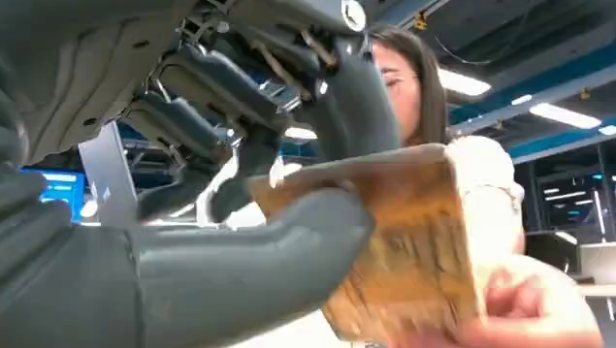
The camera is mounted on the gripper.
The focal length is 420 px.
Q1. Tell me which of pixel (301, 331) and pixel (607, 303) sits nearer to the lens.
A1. Pixel (301, 331)

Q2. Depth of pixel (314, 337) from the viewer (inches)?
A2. 16.8in

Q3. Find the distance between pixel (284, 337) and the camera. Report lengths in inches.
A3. 16.2in

